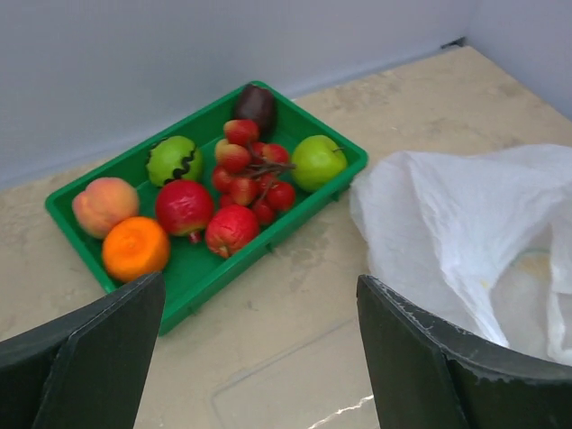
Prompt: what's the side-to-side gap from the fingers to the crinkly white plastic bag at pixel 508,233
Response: 0.197 m to the right

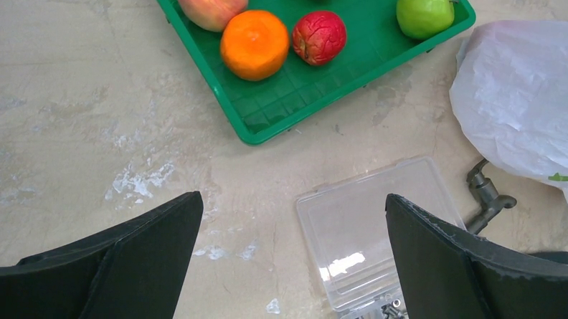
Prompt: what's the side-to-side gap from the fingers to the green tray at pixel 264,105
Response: 0.048 m to the left

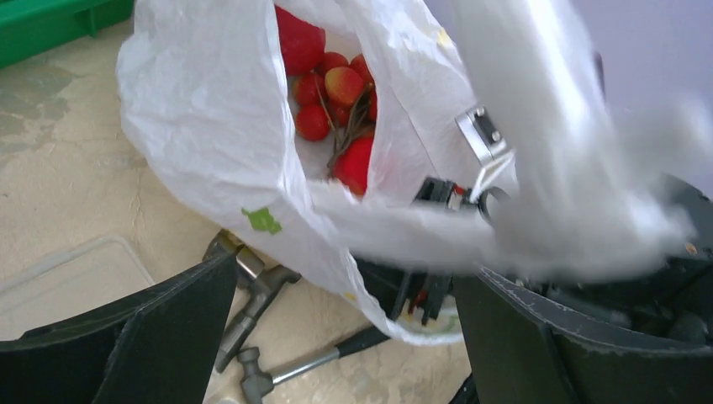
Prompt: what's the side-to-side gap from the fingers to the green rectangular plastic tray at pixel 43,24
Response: 0.209 m to the left

